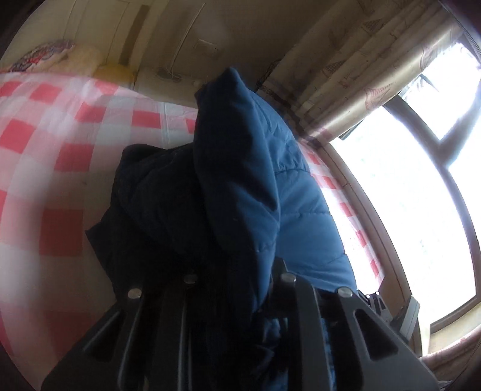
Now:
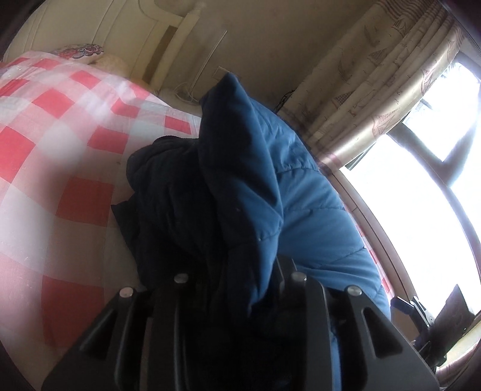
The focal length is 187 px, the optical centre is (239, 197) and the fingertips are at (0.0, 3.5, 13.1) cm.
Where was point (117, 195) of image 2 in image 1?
[88, 219]
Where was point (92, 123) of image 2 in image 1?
[57, 142]
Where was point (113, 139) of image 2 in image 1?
[78, 154]
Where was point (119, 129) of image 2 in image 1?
[84, 140]
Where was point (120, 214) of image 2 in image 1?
[94, 238]
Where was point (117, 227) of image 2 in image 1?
[93, 252]
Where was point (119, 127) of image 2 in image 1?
[84, 138]
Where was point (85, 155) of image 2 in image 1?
[53, 181]
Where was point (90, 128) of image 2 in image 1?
[55, 149]
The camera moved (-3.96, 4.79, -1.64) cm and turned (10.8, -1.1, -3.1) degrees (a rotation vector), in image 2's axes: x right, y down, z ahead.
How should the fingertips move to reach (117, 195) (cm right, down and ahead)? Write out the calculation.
In image 1: (88, 219)
Lens distortion: too large to triangulate
Estimated depth ≈ 16.8 cm
Right of the camera ≈ -13.0 cm
Down from the camera ≈ -0.3 cm
Offset = (right, down, depth) − fingertips = (-13.0, -0.3, 16.8) − (0.0, 3.5, 13.1) = (-13.0, -3.8, 3.7) cm
Between the fingers? no
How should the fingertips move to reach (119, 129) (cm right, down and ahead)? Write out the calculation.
In image 1: (84, 140)
Lens distortion: too large to triangulate
Estimated depth ≈ 23.5 cm
Right of the camera ≈ -19.1 cm
Down from the camera ≈ -10.9 cm
Offset = (right, down, depth) − fingertips = (-19.1, -10.9, 23.5) − (0.0, 3.5, 13.1) = (-19.1, -14.4, 10.4) cm
Between the fingers? no
